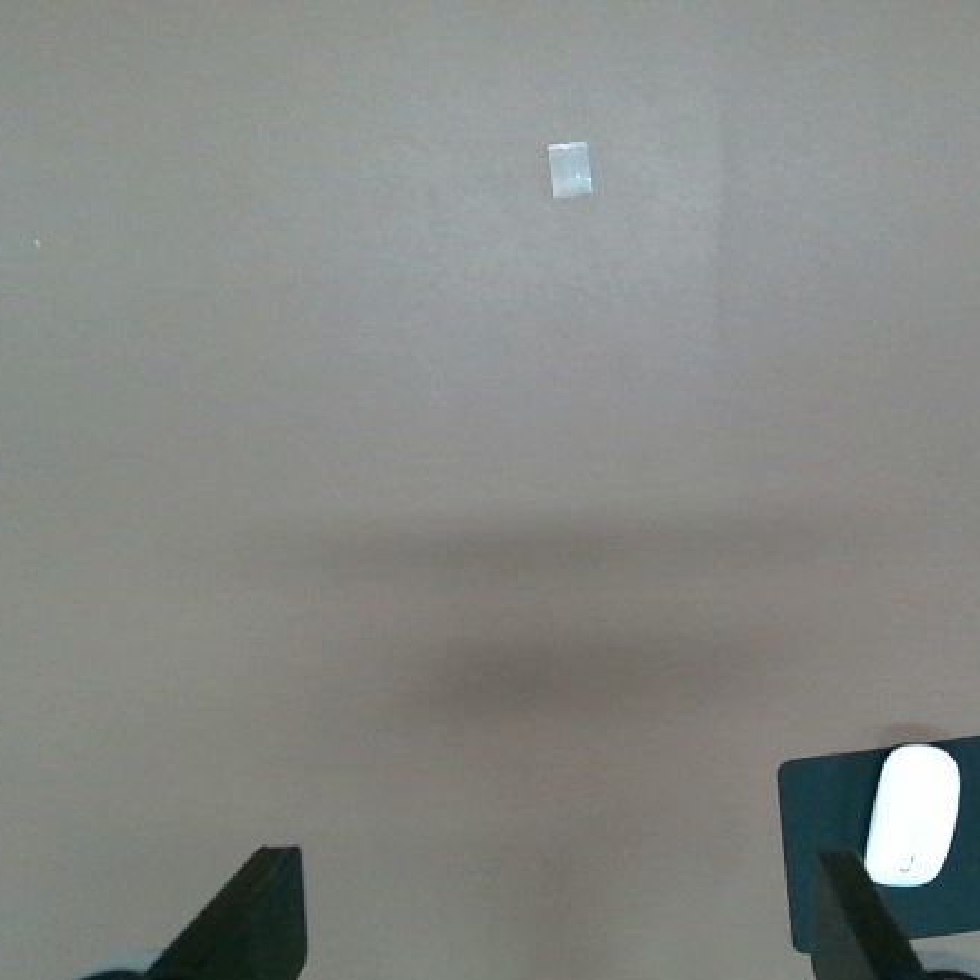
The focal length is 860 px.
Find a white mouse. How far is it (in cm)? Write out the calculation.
Location: (914, 814)
Edges: (872, 810), (955, 823)
Apparent size = √((955 − 872)² + (823 − 810)²) = 84 px
Physical size ≈ 6.1 cm
Depth = focal length × physical size / apparent size = 860 × 6.1 / 84 = 62.5 cm
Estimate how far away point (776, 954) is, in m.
0.654
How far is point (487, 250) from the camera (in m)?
0.530
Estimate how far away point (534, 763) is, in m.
0.612
